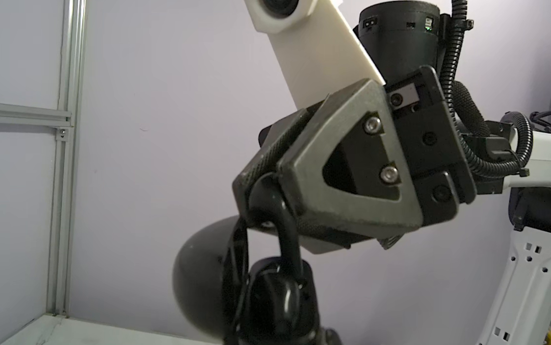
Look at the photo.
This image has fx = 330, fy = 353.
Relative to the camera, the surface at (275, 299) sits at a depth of eight centimetres.
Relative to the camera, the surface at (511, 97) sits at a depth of sixty-six centimetres.
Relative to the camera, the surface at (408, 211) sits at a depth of fourteen centimetres.
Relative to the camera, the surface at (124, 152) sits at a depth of seventy-three centimetres.
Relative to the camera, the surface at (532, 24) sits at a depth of sixty-four centimetres.
